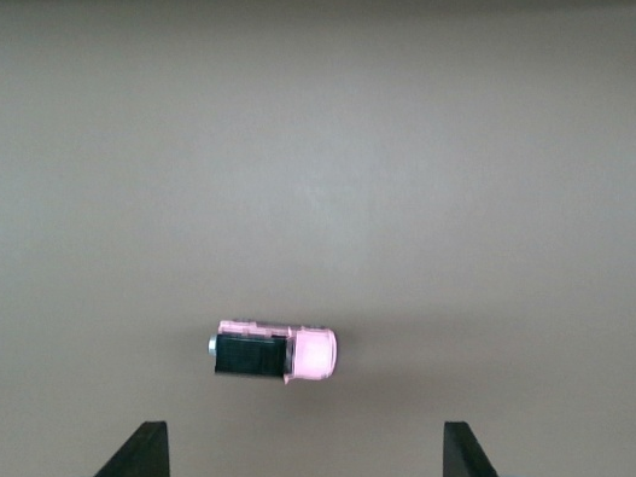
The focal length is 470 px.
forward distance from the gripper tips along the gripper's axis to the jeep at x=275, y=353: 32.8 cm
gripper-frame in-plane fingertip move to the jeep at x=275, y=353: Left by 5.5 cm, down by 7.2 cm
